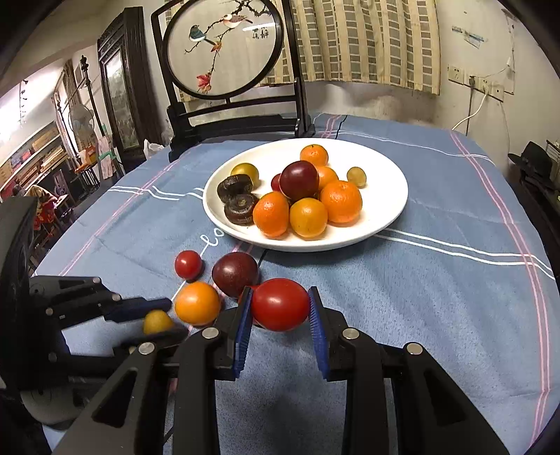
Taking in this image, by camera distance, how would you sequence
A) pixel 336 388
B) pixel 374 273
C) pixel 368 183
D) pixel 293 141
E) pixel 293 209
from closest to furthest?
pixel 336 388 < pixel 374 273 < pixel 293 209 < pixel 368 183 < pixel 293 141

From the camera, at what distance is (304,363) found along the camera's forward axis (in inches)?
5.24

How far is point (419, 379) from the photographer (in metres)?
0.048

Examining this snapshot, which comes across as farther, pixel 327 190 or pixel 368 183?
pixel 368 183

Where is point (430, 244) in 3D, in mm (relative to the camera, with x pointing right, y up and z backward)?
(159, -6, -190)

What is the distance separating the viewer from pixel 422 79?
21.80 inches

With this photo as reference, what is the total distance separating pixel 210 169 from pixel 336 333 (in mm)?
384

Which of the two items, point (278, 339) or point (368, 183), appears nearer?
point (278, 339)

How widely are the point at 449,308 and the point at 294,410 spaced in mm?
148

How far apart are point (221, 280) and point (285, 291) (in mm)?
75

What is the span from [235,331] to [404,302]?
14.1 cm

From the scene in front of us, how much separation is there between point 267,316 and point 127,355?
0.098 m

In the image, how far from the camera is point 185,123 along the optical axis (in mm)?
495

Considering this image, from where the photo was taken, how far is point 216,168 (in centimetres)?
38.6

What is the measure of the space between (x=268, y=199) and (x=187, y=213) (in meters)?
0.148

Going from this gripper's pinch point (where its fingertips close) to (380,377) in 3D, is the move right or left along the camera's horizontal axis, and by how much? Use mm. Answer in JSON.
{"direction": "right", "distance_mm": 30}

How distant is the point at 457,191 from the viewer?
0.802 ft

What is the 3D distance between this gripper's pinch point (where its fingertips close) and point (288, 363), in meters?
0.053

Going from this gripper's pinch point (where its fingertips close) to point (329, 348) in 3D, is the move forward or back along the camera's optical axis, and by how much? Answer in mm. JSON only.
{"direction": "back", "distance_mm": 56}

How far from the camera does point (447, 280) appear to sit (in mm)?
155

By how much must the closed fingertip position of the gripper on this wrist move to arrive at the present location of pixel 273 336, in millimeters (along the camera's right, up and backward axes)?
(-7, -38, -22)

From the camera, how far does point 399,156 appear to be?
1.117 ft

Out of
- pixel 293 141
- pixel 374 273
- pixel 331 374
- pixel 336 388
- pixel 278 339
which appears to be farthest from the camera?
pixel 293 141

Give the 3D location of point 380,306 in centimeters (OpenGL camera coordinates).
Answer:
(8.0, -5.5, -15.5)

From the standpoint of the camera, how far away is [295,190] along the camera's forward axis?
0.204m

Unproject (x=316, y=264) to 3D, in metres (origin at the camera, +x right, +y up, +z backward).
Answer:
(0.032, -0.024, -0.194)
